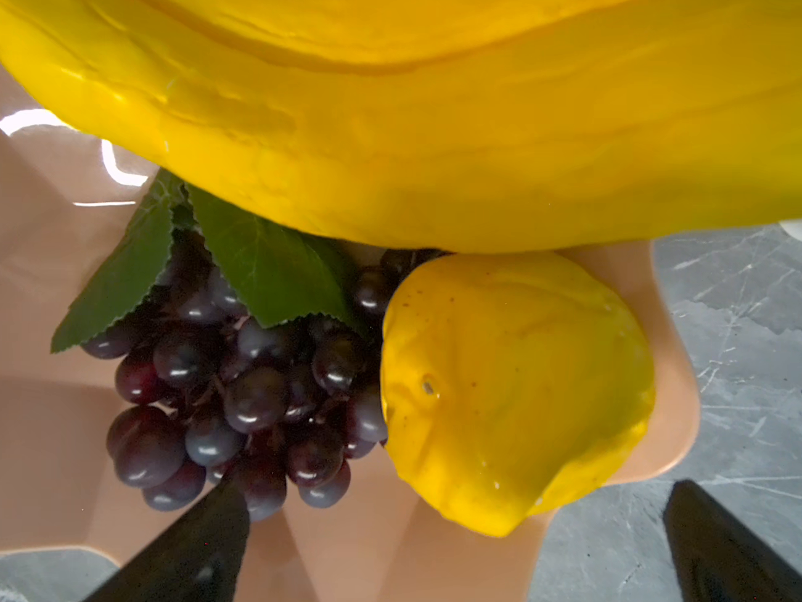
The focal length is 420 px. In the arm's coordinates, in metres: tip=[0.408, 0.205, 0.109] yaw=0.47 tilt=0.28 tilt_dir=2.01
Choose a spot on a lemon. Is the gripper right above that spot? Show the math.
Lemon: at (518, 386)
Spot straight below the gripper: (465, 505)
Error right in the picture ≈ 0.012 m
Error up in the picture ≈ 0.026 m
Picture right, in the arm's axes = (cos(yaw), sin(yaw)) = (cos(0.47), sin(0.47)) = (0.892, 0.453)
Picture up, in the arm's axes = (-sin(yaw), cos(yaw)) = (-0.453, 0.892)
Move = error right * picture right + error up * picture up = 0.012 * (0.892, 0.453) + 0.026 * (-0.453, 0.892) = (-0.001, 0.029) m
New position = tip + move = (0.408, 0.205) + (-0.001, 0.029) = (0.407, 0.234) m
Distance to move = sqrt((-0.001)^2 + 0.029^2) = 0.029 m
Lined up (within 0.02 m)? 0.029 >= 0.02, so no
